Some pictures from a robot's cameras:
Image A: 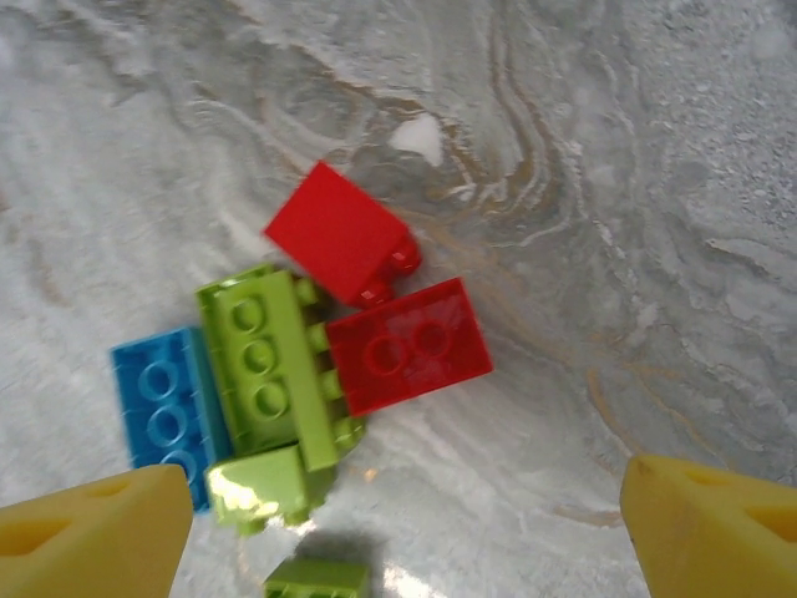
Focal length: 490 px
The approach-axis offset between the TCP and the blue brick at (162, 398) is 7.2 centimetres.
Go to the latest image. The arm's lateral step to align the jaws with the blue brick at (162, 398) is 8.6 centimetres left.
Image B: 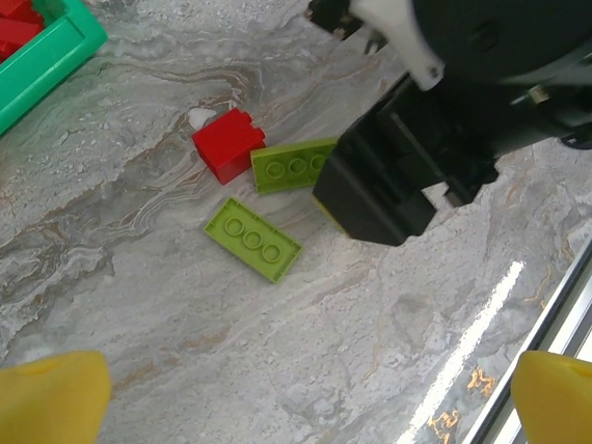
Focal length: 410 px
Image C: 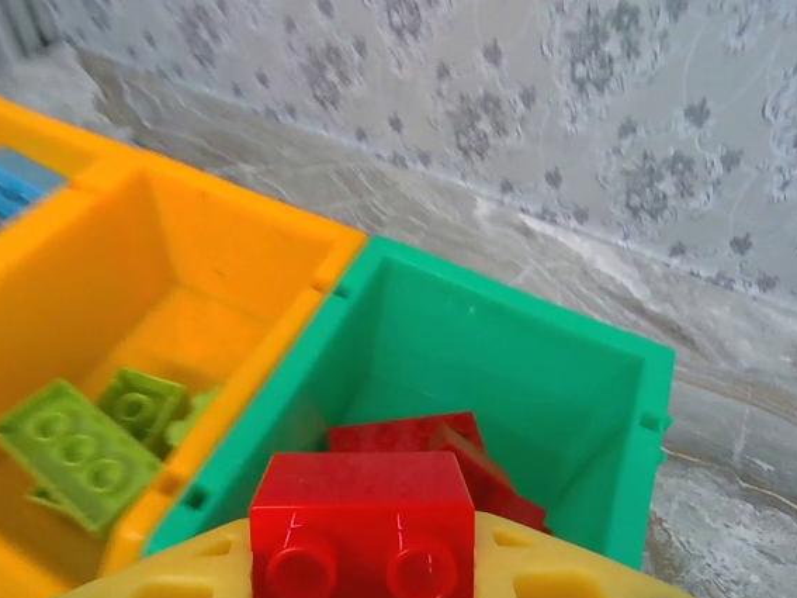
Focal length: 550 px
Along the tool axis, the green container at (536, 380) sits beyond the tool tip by 11.8 centimetres.
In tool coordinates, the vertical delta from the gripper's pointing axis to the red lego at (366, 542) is 1.9 centimetres up.
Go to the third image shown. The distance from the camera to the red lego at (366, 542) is 6.9 centimetres.
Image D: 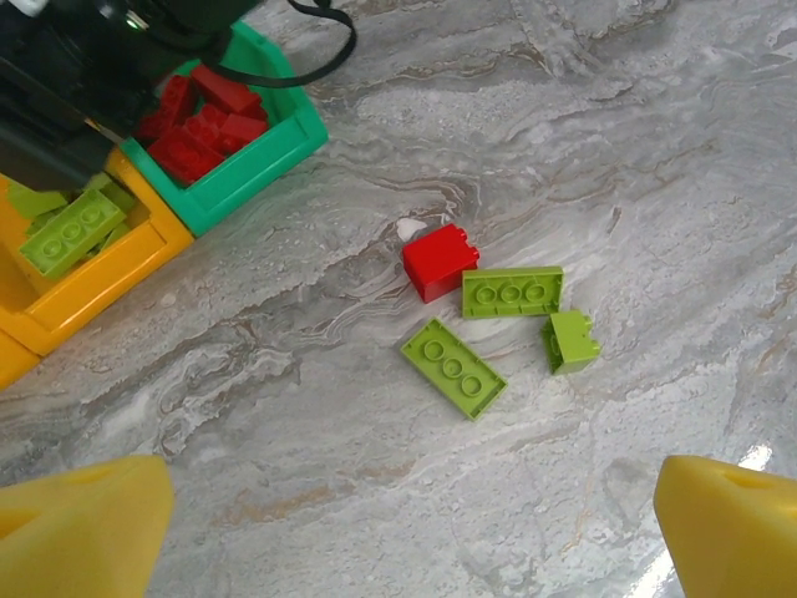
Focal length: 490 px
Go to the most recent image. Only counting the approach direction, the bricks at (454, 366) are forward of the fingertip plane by 19.3 centimetres.
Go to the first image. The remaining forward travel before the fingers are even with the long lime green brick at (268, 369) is 7.8 centimetres.
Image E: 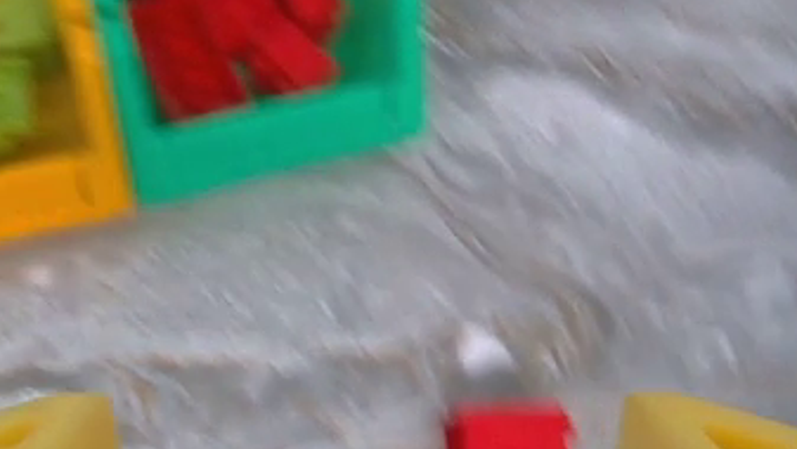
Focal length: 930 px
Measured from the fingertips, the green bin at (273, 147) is 27.7 centimetres away.
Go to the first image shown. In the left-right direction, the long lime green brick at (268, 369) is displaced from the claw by 4.8 centimetres left.
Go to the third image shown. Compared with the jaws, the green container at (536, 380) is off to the right.
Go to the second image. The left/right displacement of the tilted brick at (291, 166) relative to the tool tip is 1.3 centimetres left.
